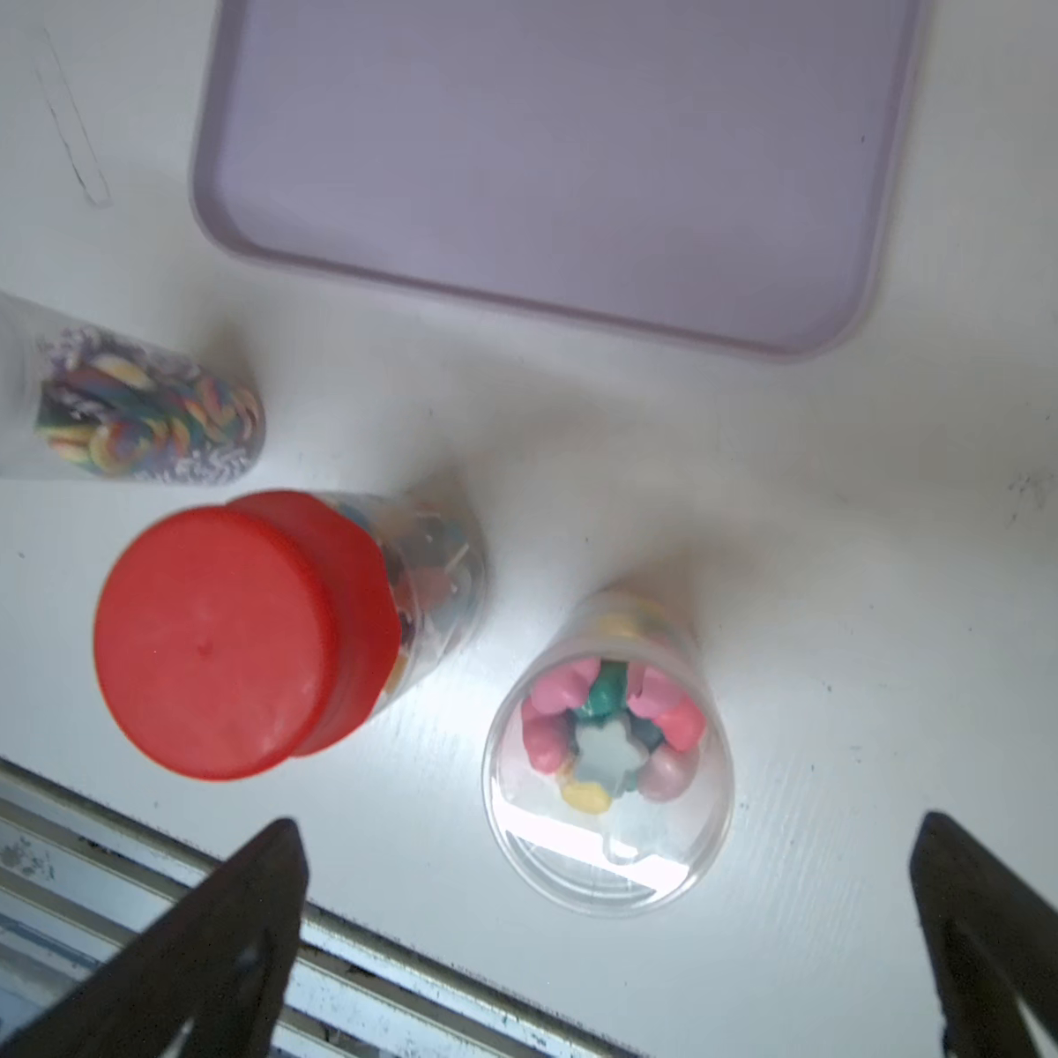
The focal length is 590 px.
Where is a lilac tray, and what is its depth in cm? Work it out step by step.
Position in the image: (629, 163)
Endpoints: (193, 178), (890, 178)
Size in pixels = 890 − 193 = 697 px
Real size ≈ 32.6 cm
Depth = focal length × real size ÷ size in pixels = 590 × 32.6 ÷ 697 = 27.6 cm
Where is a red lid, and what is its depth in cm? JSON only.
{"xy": [248, 619], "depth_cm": 15.0}
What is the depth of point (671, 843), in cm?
16.8
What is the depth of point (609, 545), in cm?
27.0
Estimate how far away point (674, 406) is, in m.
0.267
